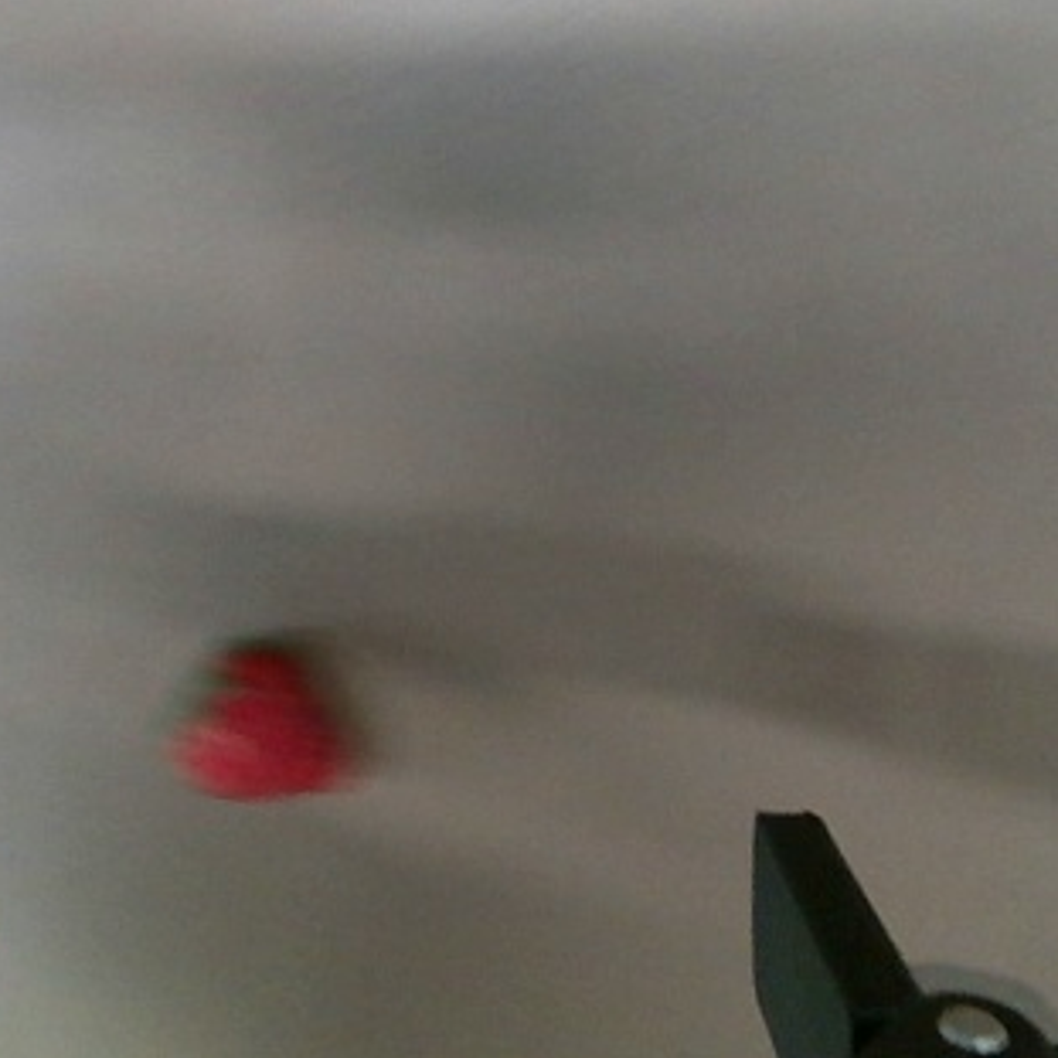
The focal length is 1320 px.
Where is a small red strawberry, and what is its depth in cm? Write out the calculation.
Pixel: (260, 736)
Endpoints: (185, 721), (338, 721)
Size in pixels = 338 - 185 = 153 px
True size ≈ 3.2 cm
Depth = focal length × true size / size in pixels = 1320 × 3.2 / 153 = 27.6 cm
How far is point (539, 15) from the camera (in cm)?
21.8
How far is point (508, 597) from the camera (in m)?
0.25
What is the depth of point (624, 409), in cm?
22.7
